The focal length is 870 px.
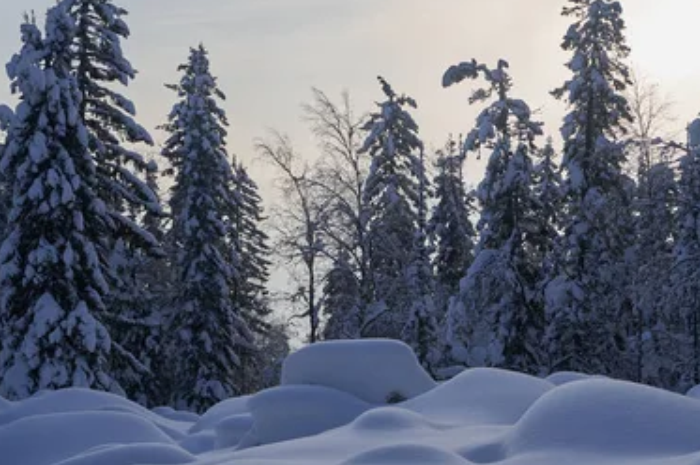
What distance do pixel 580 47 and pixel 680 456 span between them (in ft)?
66.5

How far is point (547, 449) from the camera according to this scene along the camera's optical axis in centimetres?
632

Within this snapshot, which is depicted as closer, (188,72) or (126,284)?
(126,284)

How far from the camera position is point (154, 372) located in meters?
26.7

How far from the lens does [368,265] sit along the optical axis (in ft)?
85.3

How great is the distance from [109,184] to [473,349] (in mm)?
10658

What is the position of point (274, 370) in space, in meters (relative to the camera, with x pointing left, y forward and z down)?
(3.40, 40.22, 6.32)

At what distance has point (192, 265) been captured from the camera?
2745 centimetres

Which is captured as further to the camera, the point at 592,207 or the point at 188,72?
the point at 188,72

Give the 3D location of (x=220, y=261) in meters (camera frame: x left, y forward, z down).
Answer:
(3.99, 27.41, 0.90)

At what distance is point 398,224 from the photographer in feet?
89.6

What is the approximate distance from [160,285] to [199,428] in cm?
1906

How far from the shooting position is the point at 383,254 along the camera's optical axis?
88.2ft

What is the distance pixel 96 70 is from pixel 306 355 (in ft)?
42.7

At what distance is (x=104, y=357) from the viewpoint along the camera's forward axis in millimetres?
19539

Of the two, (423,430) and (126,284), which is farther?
(126,284)

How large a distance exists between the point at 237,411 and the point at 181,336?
14871 millimetres

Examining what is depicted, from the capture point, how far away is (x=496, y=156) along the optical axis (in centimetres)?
2352

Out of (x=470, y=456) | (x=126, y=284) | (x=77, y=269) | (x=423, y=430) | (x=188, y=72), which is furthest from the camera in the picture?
(x=188, y=72)

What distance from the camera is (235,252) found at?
30.1 metres

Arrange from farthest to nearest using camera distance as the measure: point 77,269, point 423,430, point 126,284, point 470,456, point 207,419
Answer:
point 126,284 → point 77,269 → point 207,419 → point 423,430 → point 470,456

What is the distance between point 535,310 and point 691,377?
20.5 ft

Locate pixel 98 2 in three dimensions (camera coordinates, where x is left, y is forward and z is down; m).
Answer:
(6.00, 21.45, -5.51)
